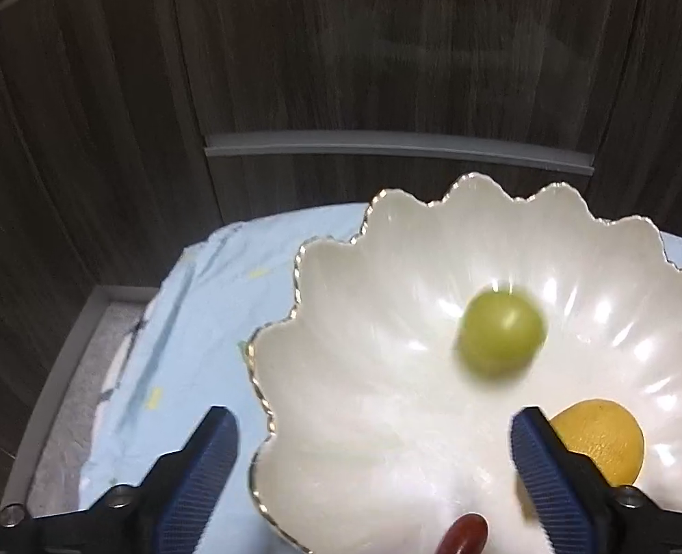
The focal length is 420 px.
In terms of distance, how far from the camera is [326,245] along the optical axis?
0.725 feet

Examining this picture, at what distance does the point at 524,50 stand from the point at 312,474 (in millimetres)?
517

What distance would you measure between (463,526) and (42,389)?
86.2 centimetres

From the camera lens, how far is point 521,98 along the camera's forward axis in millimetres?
485

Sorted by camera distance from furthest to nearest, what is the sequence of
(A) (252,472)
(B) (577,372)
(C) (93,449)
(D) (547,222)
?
1. (D) (547,222)
2. (B) (577,372)
3. (C) (93,449)
4. (A) (252,472)

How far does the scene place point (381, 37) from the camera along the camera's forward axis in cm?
45.6

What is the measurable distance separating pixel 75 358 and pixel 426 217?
2.911 feet

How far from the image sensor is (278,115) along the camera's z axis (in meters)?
0.55

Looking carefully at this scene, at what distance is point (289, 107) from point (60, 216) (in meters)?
0.55

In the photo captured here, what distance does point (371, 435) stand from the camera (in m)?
0.20

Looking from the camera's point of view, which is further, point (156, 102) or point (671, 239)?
point (156, 102)

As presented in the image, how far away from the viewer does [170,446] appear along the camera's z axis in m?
0.21

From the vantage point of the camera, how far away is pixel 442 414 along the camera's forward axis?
0.22 m

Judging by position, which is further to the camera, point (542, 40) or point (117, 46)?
point (117, 46)

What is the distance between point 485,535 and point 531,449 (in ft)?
0.32

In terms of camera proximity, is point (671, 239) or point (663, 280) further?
point (671, 239)

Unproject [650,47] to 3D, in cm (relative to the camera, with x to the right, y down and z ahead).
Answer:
(39.6, -31.4, 37.8)

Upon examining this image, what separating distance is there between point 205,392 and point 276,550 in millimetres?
100

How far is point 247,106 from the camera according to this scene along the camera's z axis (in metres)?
0.55

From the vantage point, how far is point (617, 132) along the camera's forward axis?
48.1 centimetres

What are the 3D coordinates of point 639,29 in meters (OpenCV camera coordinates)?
(0.371, -0.329, 0.365)

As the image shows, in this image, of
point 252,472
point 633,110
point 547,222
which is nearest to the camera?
point 252,472

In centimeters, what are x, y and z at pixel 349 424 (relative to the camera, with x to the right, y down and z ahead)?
(0.4, 7.3, 20.0)
